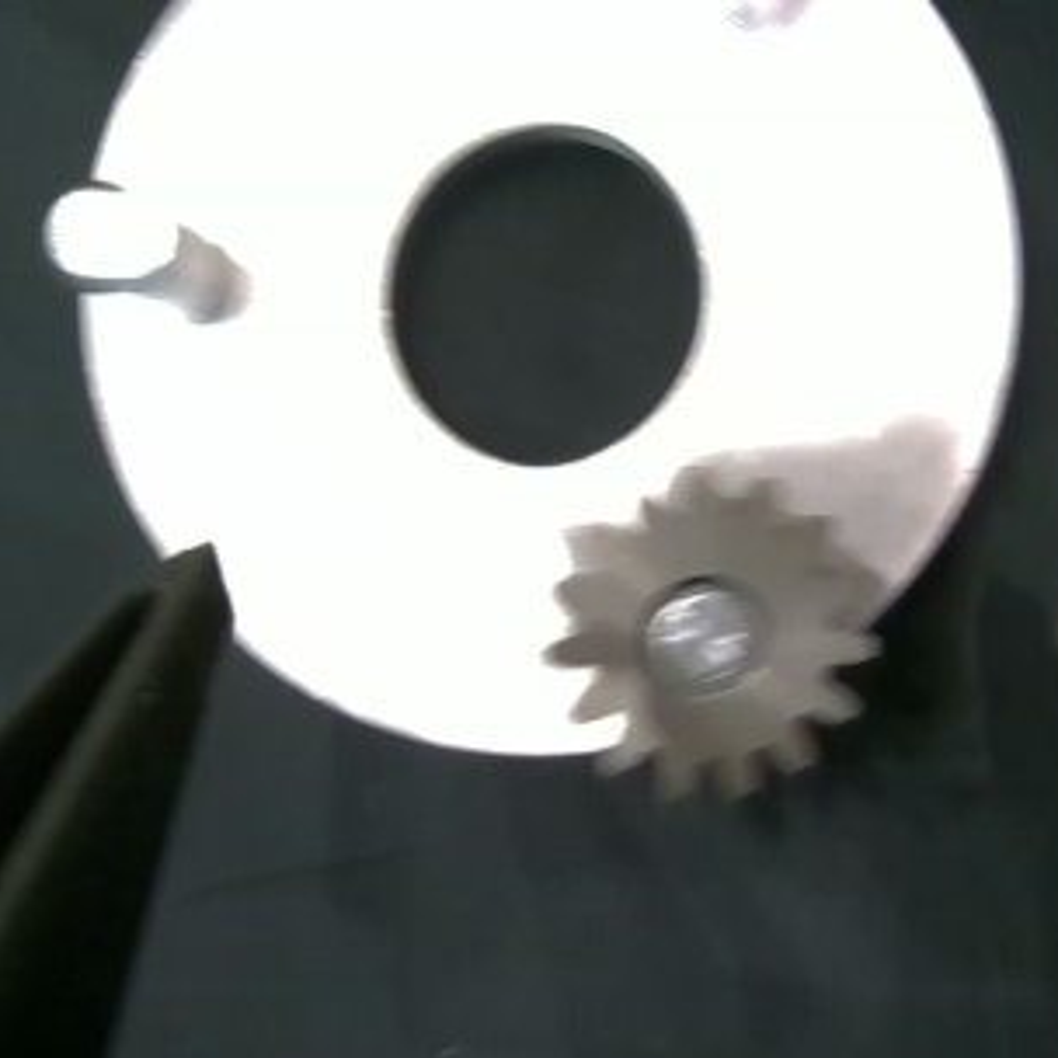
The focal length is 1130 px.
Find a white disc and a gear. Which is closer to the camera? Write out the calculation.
White disc: pixel (301, 106), depth ≈ 16.9 cm
Gear: pixel (718, 603), depth ≈ 13.6 cm
Depths: 13.6 < 16.9
Closer: gear
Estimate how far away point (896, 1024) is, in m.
0.181
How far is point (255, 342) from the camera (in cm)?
17.2
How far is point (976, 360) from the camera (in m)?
0.161
